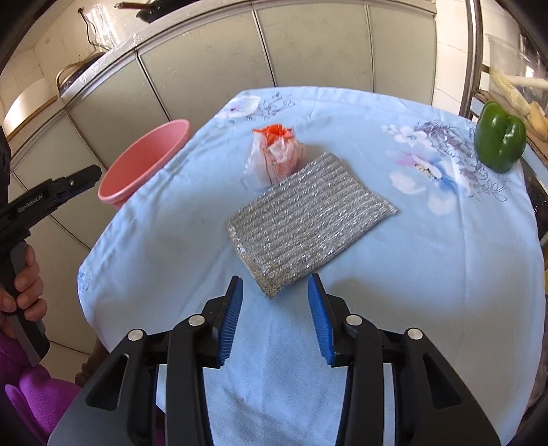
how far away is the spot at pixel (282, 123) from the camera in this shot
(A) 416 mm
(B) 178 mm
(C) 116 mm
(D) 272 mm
D
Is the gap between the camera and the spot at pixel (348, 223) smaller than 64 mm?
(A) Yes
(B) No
B
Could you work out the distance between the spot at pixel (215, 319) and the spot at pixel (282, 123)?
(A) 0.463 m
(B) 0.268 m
B
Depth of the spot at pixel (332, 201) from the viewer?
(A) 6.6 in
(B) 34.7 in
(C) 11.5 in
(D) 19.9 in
A
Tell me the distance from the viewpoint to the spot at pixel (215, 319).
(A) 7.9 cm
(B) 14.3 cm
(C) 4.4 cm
A
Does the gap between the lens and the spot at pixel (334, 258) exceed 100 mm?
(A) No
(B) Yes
B
